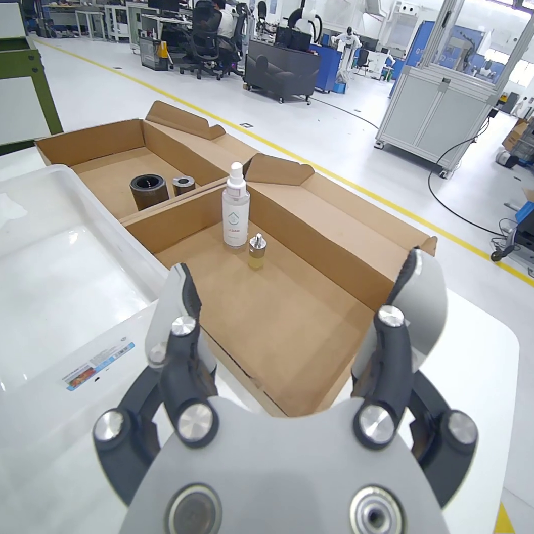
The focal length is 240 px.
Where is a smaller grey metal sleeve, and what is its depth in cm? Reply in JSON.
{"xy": [183, 186], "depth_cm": 41.8}
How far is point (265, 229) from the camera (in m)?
0.448
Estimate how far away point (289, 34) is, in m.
2.983
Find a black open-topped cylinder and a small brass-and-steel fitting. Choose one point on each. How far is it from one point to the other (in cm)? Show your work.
Black open-topped cylinder: at (147, 190), depth ≈ 36.3 cm
Small brass-and-steel fitting: at (257, 252), depth ≈ 36.1 cm
Gap in the image plane ≈ 19.2 cm
Depth gap = 36.3 − 36.1 = 0.2 cm
Straight-line distance = √(gap in the image plane² + depth gap²) = √(19.2² + 0.2²) = 19.2 cm
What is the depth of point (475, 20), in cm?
237.5
